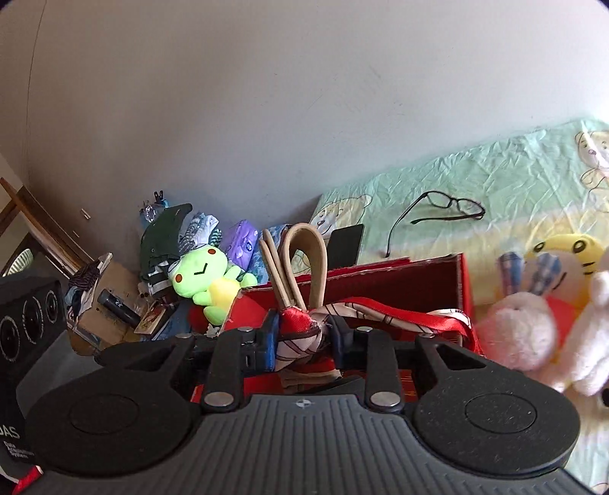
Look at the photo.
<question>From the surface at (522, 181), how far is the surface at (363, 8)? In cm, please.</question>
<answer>About 40.4 cm</answer>
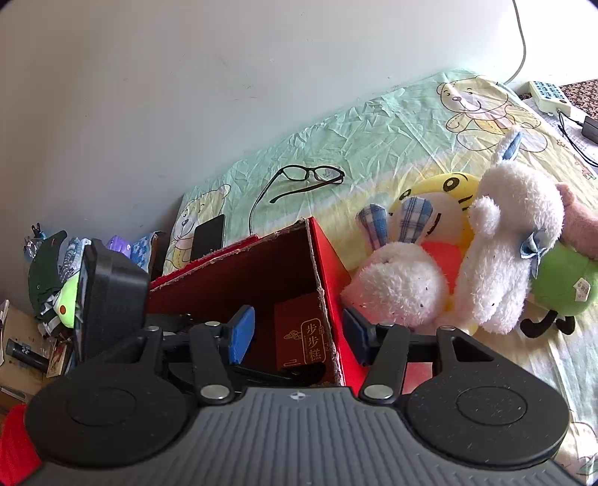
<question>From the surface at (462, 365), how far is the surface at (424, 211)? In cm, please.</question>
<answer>About 16.5 cm</answer>
